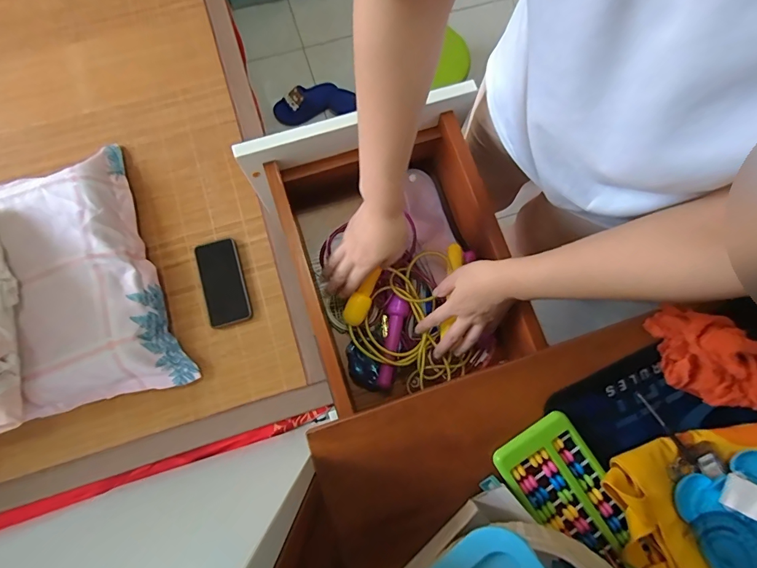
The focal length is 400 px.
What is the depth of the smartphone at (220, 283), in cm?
74.9
